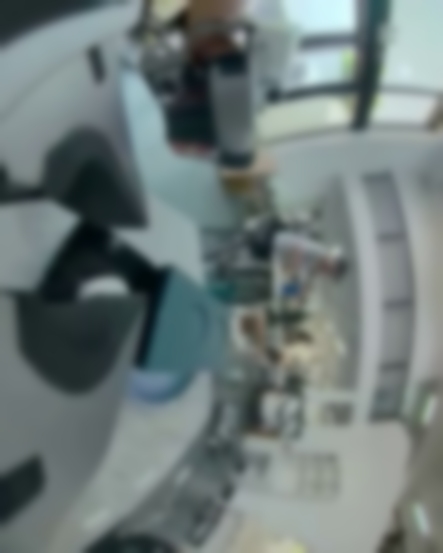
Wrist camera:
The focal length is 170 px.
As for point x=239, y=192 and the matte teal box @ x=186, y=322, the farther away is point x=239, y=192.
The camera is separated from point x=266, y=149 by 248.4 cm.
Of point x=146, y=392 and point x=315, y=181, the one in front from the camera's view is point x=146, y=392.
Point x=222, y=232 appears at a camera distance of 185.1 cm.
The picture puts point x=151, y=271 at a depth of 25.9 cm.
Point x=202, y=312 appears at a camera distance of 32.4 cm.
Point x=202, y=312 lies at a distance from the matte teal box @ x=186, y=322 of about 4.7 cm.
